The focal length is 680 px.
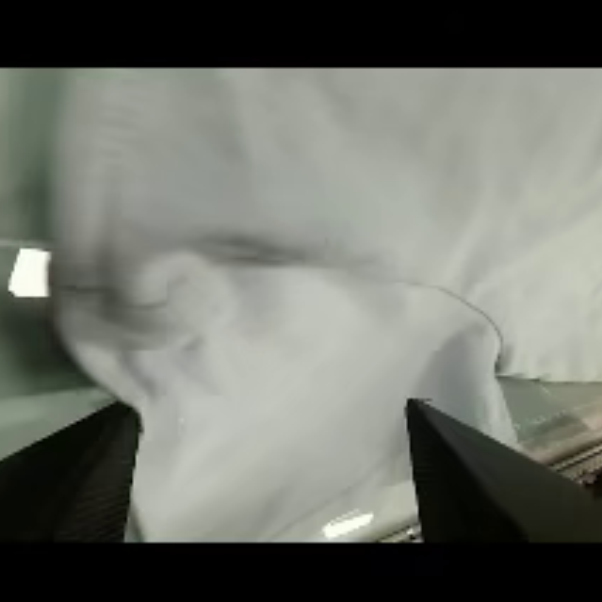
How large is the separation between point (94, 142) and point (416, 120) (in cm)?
8.9

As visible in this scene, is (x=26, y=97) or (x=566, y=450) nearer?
(x=26, y=97)

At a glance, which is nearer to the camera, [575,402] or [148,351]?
[148,351]

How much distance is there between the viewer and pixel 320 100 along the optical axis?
6.19 inches

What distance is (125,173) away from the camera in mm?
139

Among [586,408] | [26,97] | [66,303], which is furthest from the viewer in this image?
[586,408]

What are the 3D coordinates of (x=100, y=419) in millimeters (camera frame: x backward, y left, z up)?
(-101, 30, -18)

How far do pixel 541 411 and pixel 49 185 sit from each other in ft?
1.15

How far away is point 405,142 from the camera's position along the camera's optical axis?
18.5 centimetres

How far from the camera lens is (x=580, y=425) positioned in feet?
1.57

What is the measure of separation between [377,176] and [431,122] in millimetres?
20

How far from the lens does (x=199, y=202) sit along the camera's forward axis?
15.5cm

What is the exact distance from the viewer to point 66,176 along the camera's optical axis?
133mm

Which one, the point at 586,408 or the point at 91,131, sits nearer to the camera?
the point at 91,131

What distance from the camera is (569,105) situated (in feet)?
0.74

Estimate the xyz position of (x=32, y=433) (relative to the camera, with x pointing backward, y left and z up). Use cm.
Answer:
(-17.3, 6.9, -3.4)

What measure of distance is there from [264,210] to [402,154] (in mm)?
45

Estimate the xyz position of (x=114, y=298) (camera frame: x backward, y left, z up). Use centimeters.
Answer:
(-15.8, 4.4, 0.1)

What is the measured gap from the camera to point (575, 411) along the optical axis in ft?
1.48

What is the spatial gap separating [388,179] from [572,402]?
0.994ft

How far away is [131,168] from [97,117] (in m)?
0.01

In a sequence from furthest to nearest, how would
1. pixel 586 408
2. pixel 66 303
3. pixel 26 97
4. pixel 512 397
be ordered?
1. pixel 586 408
2. pixel 512 397
3. pixel 66 303
4. pixel 26 97

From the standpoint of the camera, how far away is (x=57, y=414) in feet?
0.57
